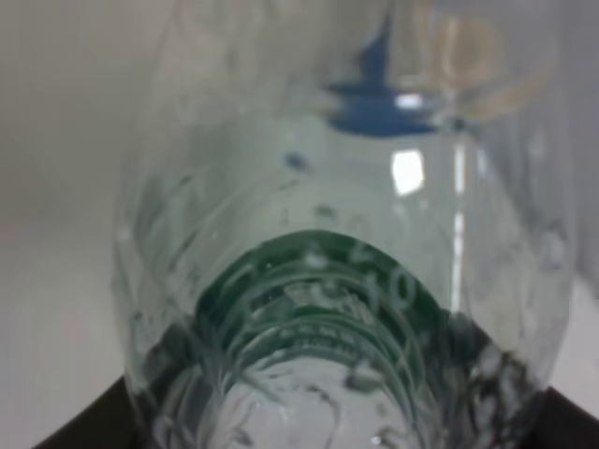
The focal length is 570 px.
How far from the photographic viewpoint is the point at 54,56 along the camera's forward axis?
0.523 feet

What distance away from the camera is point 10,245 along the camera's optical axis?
16.2 centimetres

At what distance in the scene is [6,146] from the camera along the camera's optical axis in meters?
0.156

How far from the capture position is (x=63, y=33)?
16.0cm

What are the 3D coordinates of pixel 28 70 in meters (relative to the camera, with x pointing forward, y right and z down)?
(0.156, -0.074, -0.042)

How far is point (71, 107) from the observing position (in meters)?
0.164

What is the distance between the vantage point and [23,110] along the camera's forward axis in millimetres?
157

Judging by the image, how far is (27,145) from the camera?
15.9cm

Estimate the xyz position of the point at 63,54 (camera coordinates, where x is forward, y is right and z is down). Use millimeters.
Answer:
(161, -66, -47)

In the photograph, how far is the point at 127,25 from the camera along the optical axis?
0.172 meters

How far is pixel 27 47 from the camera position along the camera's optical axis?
6.12 inches

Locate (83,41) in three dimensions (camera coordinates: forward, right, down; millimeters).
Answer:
(164, -62, -52)
